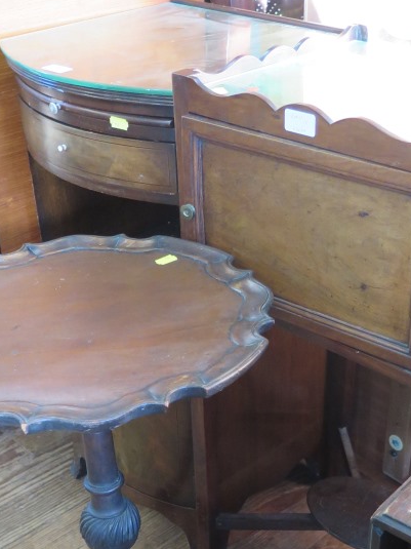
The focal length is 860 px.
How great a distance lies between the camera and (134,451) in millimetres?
1797

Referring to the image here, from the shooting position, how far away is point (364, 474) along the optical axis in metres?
1.97

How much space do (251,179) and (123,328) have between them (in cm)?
33

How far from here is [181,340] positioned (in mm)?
1154

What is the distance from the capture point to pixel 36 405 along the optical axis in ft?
3.32

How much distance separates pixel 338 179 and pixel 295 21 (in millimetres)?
777

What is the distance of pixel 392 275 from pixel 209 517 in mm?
709

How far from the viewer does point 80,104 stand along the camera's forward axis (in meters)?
1.56

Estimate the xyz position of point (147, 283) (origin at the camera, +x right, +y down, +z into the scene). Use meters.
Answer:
(-0.09, 0.02, 1.33)

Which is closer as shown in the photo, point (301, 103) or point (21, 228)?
point (301, 103)

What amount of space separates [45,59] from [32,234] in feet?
1.61

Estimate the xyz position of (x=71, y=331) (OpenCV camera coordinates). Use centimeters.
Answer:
(-18, 8, 119)

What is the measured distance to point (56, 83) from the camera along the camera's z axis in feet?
5.18

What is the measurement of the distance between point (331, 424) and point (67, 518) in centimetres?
64

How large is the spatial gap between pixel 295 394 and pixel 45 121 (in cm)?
75

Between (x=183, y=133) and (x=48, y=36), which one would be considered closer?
(x=183, y=133)

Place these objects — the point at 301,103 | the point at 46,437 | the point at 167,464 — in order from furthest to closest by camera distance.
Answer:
the point at 46,437 > the point at 167,464 > the point at 301,103

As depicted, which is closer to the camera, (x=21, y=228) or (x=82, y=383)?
(x=82, y=383)

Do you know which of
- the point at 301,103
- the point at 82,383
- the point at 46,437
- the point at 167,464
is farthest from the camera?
the point at 46,437

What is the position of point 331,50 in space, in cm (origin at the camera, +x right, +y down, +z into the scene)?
(24, -42, 166)

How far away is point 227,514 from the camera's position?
5.61 ft

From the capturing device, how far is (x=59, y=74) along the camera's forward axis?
157 centimetres

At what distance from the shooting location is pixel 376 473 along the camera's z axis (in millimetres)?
1961
